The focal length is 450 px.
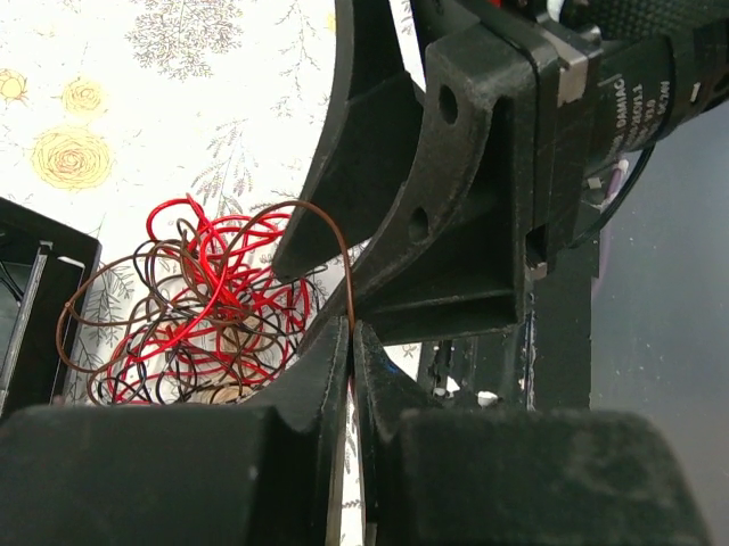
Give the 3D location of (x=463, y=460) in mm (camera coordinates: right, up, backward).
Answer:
(8, -14, -35)

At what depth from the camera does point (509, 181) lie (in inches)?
4.07

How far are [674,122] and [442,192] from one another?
8.3 centimetres

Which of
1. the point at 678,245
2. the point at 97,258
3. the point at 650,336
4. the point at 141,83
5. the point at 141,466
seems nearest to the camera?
the point at 141,466

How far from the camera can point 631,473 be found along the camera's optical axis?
0.102ft

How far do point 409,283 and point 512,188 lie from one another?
5.0 centimetres

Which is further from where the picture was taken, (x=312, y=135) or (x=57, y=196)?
(x=312, y=135)

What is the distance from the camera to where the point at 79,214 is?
249mm

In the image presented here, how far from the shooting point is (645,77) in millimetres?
117

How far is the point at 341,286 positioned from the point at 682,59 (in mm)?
114

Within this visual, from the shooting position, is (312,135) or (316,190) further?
(312,135)

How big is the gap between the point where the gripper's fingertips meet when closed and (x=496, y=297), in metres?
0.050

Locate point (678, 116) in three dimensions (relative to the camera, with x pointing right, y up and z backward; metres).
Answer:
(0.095, 0.047, -0.129)

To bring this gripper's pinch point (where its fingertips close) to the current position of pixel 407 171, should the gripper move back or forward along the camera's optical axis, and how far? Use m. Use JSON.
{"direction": "forward", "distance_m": 0.028}

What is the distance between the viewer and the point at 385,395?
3.32 inches

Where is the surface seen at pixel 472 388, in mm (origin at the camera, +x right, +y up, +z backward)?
(79, -76, -304)

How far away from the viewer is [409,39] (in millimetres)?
361

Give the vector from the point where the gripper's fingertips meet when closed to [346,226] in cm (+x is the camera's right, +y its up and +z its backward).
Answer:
(-0.2, 3.9, -3.9)

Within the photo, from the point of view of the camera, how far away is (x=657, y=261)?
39.0 cm

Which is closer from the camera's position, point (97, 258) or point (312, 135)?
point (97, 258)

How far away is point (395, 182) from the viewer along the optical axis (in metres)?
0.180

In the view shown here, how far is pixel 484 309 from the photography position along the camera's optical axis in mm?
155

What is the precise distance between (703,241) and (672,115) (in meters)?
0.374

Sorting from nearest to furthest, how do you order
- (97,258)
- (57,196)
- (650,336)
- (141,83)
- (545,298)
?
1. (97,258)
2. (57,196)
3. (141,83)
4. (545,298)
5. (650,336)

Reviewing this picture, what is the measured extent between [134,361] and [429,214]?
195 mm

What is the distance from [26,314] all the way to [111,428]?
0.200 metres

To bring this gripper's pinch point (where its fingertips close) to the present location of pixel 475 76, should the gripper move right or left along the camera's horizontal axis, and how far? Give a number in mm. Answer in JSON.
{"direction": "right", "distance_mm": 24}
